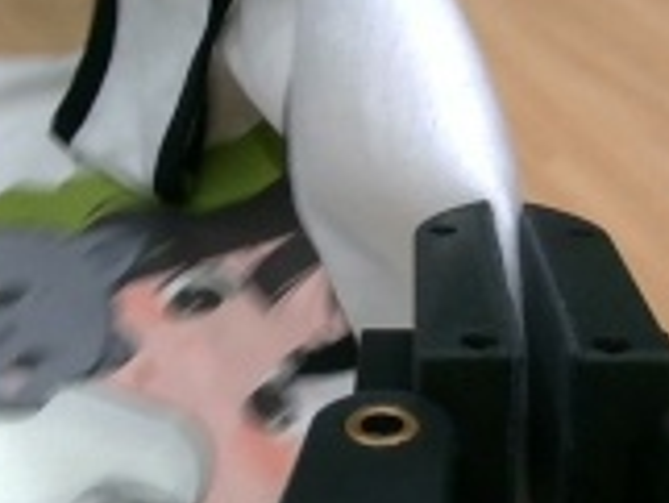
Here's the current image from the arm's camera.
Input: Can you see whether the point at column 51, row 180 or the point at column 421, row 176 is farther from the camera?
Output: point at column 51, row 180
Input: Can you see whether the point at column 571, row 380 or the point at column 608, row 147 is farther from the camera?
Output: point at column 608, row 147
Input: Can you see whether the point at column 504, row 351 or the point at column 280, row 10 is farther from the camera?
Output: point at column 280, row 10
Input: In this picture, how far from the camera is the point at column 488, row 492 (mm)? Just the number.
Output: 77
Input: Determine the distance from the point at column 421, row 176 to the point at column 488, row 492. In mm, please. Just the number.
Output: 69
